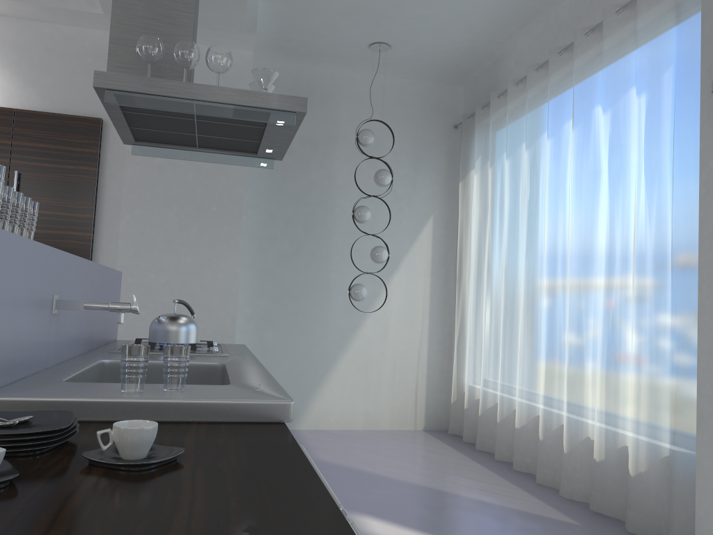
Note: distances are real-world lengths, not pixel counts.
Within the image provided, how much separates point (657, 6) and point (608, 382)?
2.17m

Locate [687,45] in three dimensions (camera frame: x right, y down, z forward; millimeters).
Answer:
(1711, -1146, 3190)

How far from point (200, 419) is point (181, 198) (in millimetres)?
3582

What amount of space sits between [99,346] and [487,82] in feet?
14.2

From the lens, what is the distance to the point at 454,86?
637 centimetres

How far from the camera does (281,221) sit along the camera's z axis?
5.88 m

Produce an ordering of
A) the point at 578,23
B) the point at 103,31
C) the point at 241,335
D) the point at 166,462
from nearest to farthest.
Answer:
the point at 166,462 < the point at 578,23 < the point at 103,31 < the point at 241,335

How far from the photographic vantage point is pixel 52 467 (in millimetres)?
1056

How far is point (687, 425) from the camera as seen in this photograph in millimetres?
3039

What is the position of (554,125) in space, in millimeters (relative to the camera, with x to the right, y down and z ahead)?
(1420, -1016, 4426)

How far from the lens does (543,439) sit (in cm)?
427

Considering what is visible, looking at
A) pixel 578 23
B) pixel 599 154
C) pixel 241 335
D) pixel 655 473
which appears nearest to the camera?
pixel 655 473

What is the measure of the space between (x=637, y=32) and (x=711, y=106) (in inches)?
34.3

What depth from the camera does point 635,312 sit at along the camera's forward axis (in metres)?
3.44

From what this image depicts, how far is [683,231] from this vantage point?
3.15 meters

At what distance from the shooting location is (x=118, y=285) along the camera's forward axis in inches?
136

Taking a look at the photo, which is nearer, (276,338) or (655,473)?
(655,473)

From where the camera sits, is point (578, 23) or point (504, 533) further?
point (578, 23)

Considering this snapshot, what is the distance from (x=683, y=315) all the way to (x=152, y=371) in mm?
2540

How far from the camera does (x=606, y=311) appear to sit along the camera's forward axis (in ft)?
12.2

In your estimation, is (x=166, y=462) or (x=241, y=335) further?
(x=241, y=335)

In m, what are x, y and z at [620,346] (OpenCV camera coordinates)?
(1.55, 0.47, 3.64)

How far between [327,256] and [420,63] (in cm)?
203
